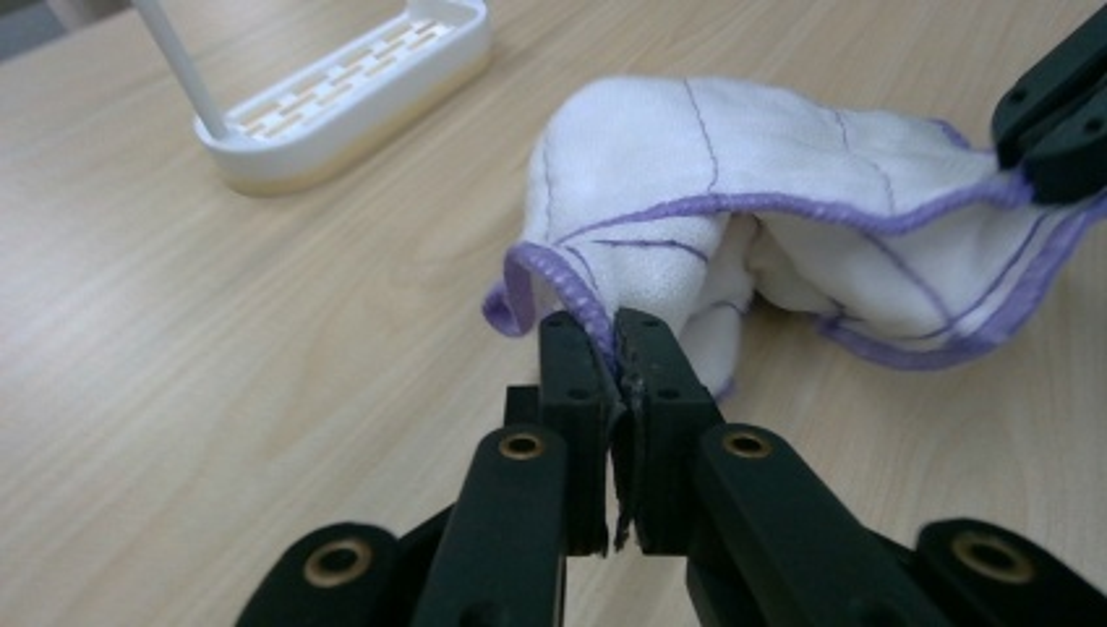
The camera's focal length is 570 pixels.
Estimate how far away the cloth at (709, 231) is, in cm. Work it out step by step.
Actual span ≈ 12.8 cm
Opposite edges: (528, 194), (1037, 299)
Span in pixels = √((1037 − 528)² + (299 − 194)²) = 520 px
Distance from the camera = focal length × actual span / span in pixels = 570 × 12.8 / 520 = 14.0 cm
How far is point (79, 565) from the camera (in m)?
0.16
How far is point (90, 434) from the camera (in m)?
0.18
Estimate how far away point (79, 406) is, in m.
0.19
